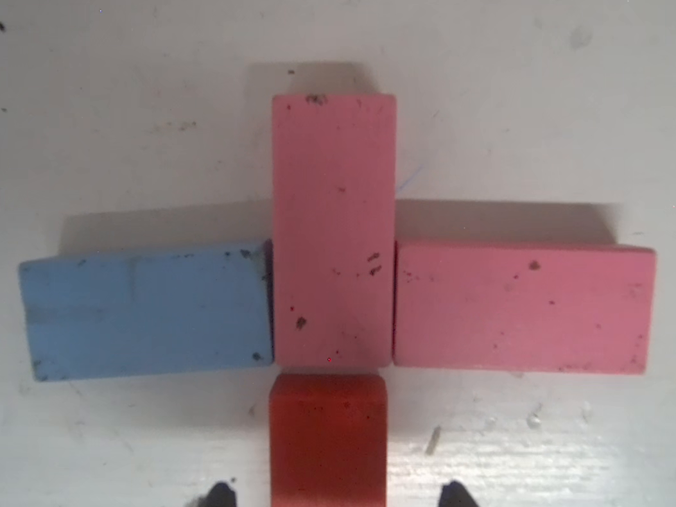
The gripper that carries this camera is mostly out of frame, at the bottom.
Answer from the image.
Before approaching the pink block near (334, 134), how far must I move horizontally and vertically to be lined up?
Answer:
0.0 cm to the right; 6.7 cm up
Estimate the gripper-frame move that brings the fingertips to the light blue block near (124, 313).
Answer:
5.0 cm to the left; 3.0 cm up; 2.5 cm forward
Distance, please: fingertips to the red block near (325, 412).
Answer:
1.9 cm
how far ahead along the gripper direction is the pink block near (334, 134)
Answer:
3.7 cm
